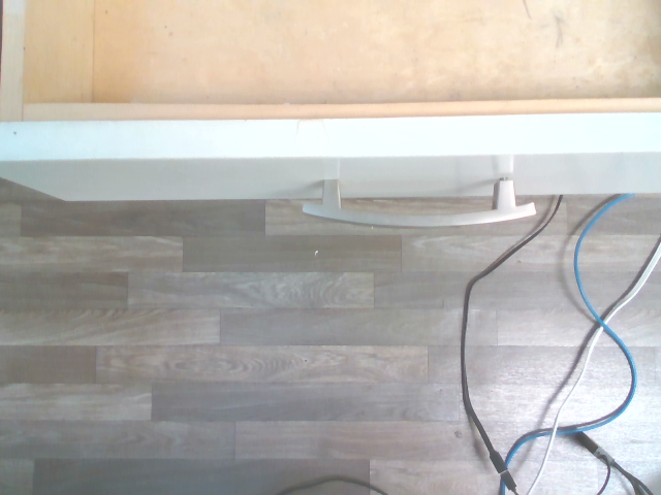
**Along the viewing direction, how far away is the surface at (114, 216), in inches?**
45 in or so.

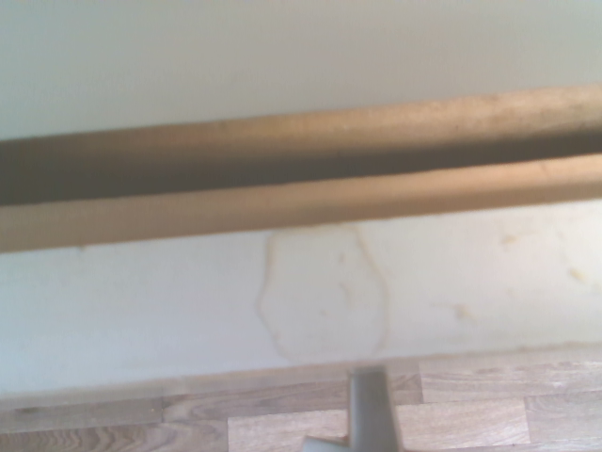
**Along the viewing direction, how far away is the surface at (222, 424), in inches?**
34 in or so.

